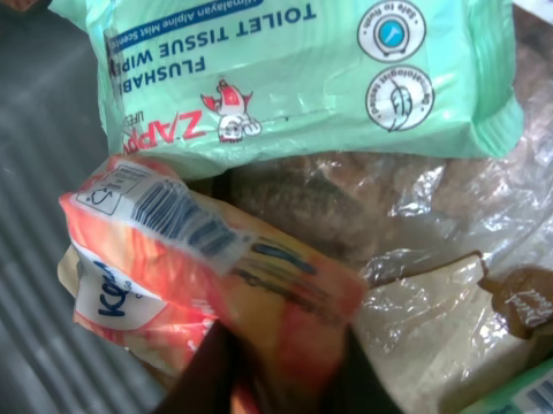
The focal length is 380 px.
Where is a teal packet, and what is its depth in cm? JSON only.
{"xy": [245, 81], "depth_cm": 9.0}
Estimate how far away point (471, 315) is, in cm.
10.7
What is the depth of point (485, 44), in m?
0.080
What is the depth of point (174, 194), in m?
0.091
